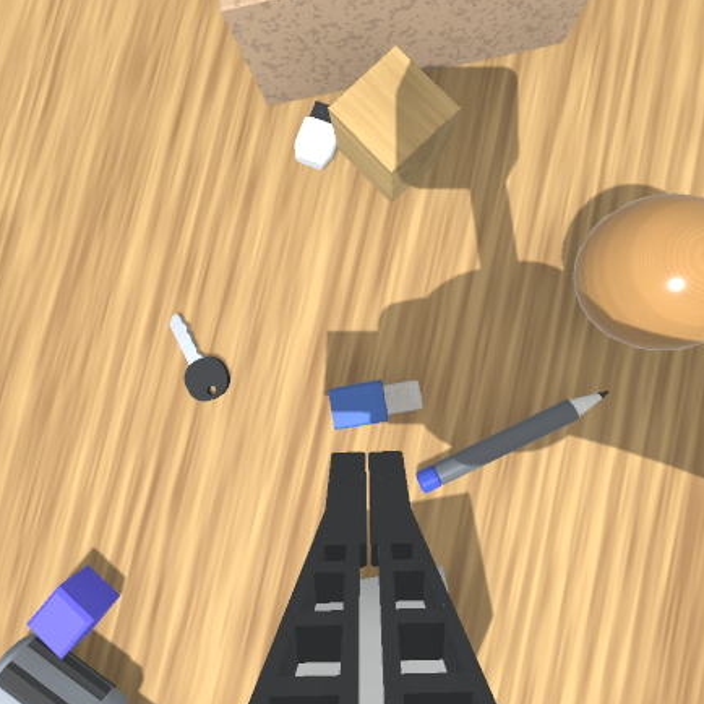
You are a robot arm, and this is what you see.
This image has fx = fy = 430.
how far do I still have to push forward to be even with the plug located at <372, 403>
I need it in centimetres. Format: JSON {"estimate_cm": 4.6}
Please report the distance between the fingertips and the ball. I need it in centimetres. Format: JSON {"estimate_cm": 11.0}
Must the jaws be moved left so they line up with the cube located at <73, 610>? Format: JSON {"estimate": true}
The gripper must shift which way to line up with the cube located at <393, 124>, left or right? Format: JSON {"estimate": "right"}
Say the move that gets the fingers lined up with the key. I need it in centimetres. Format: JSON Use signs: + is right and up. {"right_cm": -7.3, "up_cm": 0.3}
